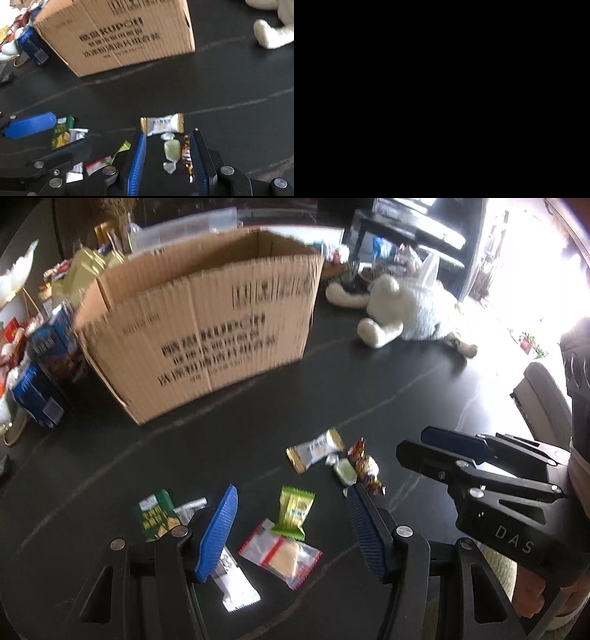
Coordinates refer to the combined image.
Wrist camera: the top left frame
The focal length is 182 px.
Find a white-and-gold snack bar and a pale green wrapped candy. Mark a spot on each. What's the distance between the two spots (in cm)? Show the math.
White-and-gold snack bar: pixel (162, 124), depth ≈ 23.1 cm
Pale green wrapped candy: pixel (172, 148), depth ≈ 21.1 cm
Offset in the image plane ≈ 2.8 cm
Depth offset = 23.1 - 21.1 = 2.0 cm
Distance = √(offset in the image plane² + depth offset²) = √(2.8² + 2.0²) = 3.4 cm
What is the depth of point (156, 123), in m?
0.234
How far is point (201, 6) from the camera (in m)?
0.372
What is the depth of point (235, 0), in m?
0.361
